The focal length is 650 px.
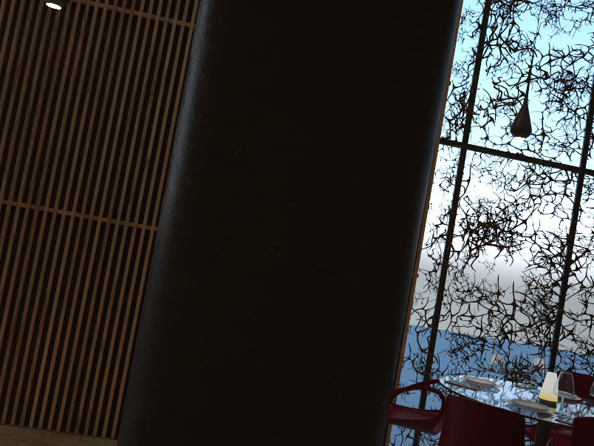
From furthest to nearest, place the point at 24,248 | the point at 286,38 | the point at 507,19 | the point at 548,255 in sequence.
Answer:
1. the point at 548,255
2. the point at 507,19
3. the point at 24,248
4. the point at 286,38

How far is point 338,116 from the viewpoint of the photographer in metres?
0.62

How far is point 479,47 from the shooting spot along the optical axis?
6862 mm

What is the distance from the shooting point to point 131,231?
604 centimetres

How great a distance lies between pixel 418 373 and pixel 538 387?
1.32m

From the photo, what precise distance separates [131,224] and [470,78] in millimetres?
3806

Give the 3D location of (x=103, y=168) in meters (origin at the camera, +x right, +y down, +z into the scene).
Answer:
(-1.76, -0.50, 6.00)

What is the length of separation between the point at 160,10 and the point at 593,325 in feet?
18.1

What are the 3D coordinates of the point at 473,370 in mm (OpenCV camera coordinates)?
(1763, 1471, 6522)

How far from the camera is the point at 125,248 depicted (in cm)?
603

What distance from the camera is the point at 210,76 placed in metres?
0.66

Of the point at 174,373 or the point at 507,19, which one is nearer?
the point at 174,373

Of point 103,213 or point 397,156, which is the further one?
point 103,213

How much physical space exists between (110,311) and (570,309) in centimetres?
475

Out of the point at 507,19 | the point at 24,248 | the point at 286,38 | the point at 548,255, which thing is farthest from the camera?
the point at 548,255

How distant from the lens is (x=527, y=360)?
646 cm

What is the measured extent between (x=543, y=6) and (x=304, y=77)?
7240 mm

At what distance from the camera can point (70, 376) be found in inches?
232

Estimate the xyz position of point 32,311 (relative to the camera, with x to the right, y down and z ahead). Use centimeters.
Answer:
(-236, 79, 592)

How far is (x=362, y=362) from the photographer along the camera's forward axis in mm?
642

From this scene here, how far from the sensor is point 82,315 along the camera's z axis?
591 centimetres

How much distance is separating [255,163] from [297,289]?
13cm

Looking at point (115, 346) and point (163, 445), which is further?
point (115, 346)
